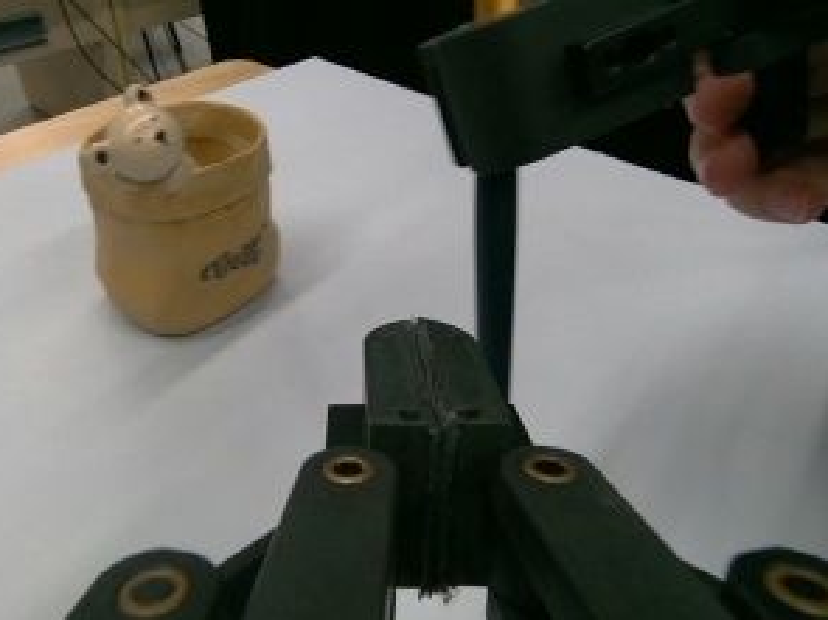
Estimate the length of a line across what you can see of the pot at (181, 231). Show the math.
Physical size ≈ 7.3 cm
Edges: (94, 215), (270, 202)
Size in pixels = √((270 − 94)² + (215 − 202)²) = 176 px
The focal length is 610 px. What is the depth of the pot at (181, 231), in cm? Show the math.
Depth = focal length × physical size / size in pixels = 610 × 7.3 / 176 = 25.3 cm
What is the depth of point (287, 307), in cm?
29.4
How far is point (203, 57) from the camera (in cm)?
173.0
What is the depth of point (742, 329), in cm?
28.7
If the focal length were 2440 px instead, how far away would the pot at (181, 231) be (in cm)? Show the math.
Depth = focal length × physical size / size in pixels = 2440 × 7.3 / 176 = 101.2 cm
